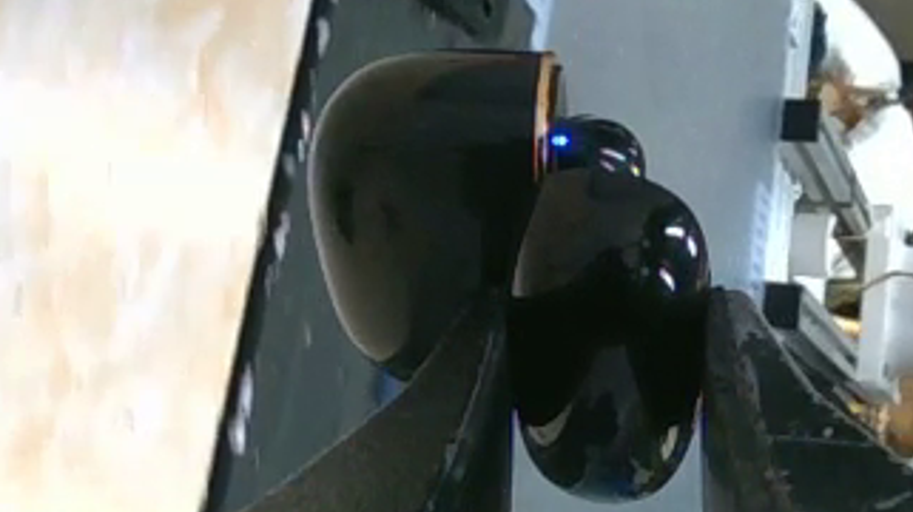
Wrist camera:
- the glossy black earbud at pixel (x=615, y=263) tip-to-tip length: 3.6 cm
